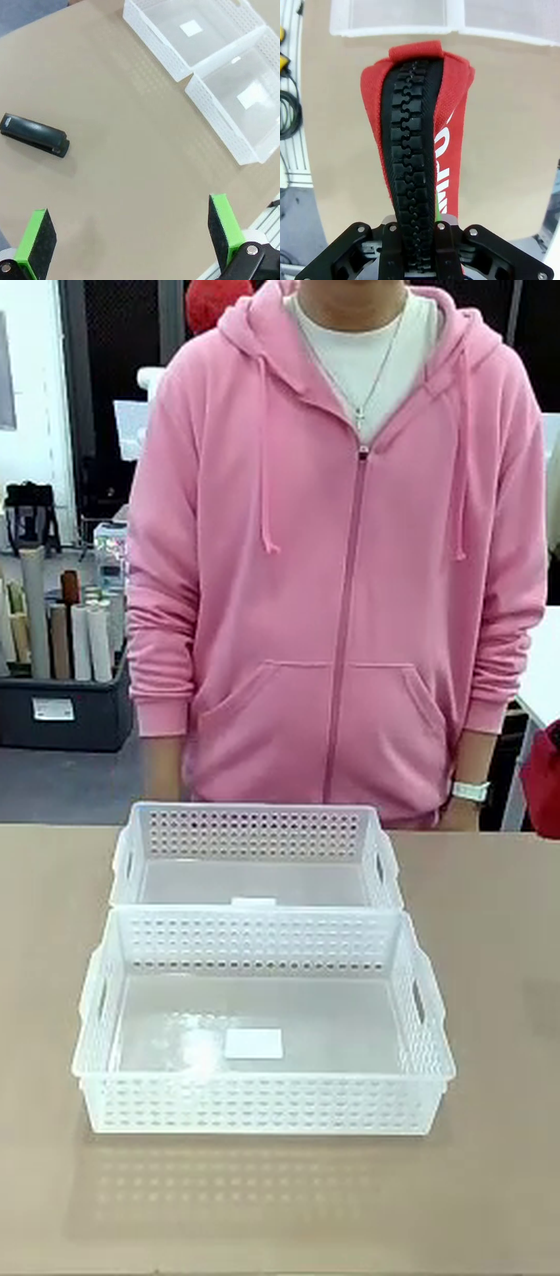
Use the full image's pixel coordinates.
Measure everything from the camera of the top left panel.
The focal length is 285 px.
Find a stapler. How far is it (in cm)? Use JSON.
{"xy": [34, 134], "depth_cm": 43.4}
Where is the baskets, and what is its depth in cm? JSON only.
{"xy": [225, 125], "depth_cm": 50.0}
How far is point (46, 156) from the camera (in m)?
0.479
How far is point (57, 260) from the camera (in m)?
0.427
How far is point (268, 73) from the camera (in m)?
0.625
